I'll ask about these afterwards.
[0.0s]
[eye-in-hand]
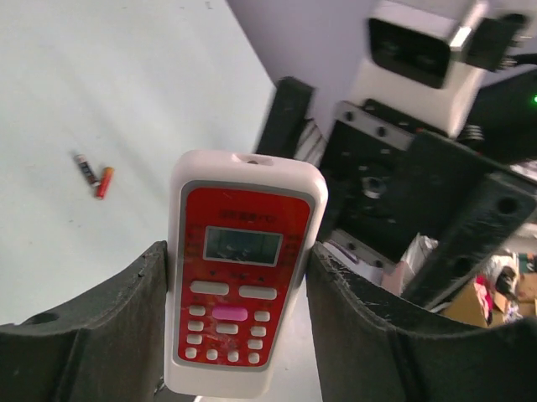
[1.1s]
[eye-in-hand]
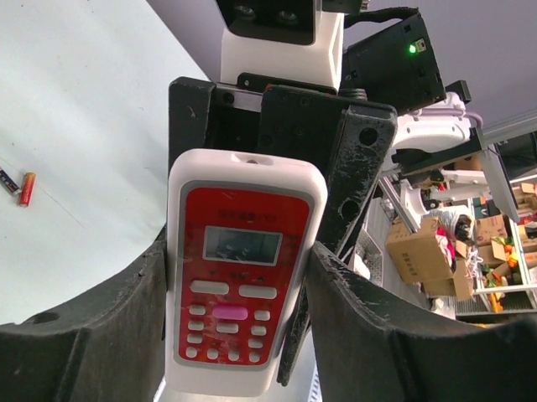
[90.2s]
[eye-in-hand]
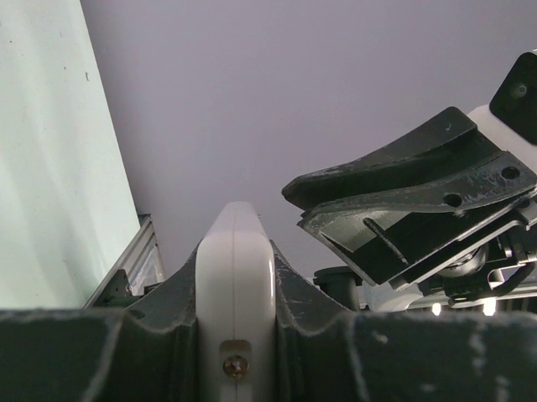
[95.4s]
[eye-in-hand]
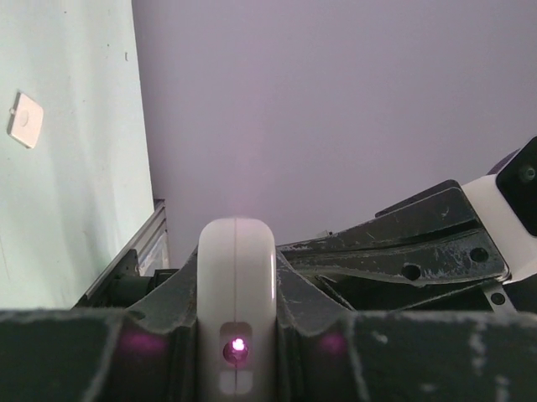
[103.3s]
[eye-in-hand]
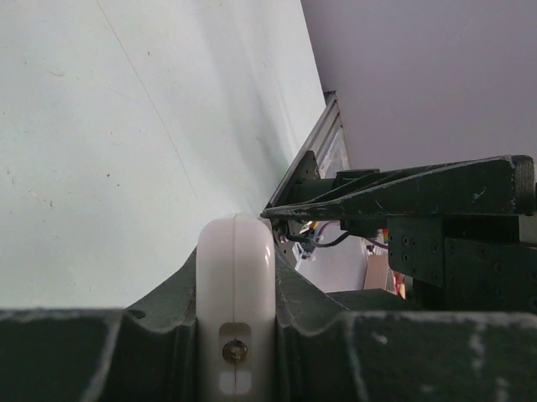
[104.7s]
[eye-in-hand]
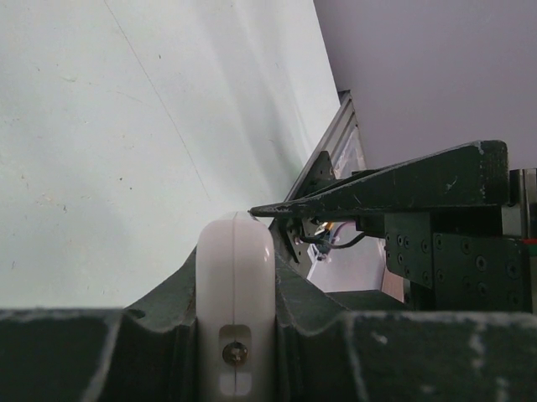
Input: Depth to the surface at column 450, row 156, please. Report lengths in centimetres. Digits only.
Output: 13.1
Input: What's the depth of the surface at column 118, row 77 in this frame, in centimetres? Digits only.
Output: 26.3
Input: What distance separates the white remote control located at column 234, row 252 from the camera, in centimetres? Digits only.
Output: 7.8
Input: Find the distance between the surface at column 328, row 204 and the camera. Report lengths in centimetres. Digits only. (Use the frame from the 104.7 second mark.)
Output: 17.4
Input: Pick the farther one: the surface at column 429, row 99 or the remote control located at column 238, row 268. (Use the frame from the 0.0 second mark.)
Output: surface at column 429, row 99
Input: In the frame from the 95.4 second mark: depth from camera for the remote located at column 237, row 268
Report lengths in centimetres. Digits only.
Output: 7.5
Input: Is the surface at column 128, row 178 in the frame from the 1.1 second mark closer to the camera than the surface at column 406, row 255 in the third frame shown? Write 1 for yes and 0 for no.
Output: 0
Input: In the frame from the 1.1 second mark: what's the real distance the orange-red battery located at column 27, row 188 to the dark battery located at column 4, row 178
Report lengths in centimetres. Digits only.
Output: 2.7
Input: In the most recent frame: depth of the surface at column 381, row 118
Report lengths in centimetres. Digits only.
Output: 74.8
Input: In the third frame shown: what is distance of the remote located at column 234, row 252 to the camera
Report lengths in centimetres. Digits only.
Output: 7.4
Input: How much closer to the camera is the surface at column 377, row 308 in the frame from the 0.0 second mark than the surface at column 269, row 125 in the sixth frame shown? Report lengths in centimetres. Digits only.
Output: 38.2
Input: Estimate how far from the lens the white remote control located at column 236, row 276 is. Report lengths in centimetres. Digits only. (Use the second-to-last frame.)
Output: 7.6
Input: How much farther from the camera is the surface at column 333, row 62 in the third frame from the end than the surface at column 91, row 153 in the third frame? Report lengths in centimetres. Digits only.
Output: 13.9
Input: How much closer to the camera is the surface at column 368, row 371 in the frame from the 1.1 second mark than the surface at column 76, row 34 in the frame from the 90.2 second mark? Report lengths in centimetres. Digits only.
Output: 51.4
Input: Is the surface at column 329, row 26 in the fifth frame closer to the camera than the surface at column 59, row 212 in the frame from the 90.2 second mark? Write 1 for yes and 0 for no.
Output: 0
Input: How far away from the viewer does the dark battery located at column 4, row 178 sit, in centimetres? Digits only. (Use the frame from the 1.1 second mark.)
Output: 40.7
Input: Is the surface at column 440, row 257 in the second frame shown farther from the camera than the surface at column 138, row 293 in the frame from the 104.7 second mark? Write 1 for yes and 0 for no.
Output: 1
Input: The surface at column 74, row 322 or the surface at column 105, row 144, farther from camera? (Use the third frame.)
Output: surface at column 105, row 144
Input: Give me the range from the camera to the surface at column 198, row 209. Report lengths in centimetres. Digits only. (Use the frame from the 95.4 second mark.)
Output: 82.5
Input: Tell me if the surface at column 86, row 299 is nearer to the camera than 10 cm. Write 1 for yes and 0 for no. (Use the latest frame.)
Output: 0
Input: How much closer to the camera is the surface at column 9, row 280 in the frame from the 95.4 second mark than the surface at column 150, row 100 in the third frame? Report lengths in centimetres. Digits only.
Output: 38.5
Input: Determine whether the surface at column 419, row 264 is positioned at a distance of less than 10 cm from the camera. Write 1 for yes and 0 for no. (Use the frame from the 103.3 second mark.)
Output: 0
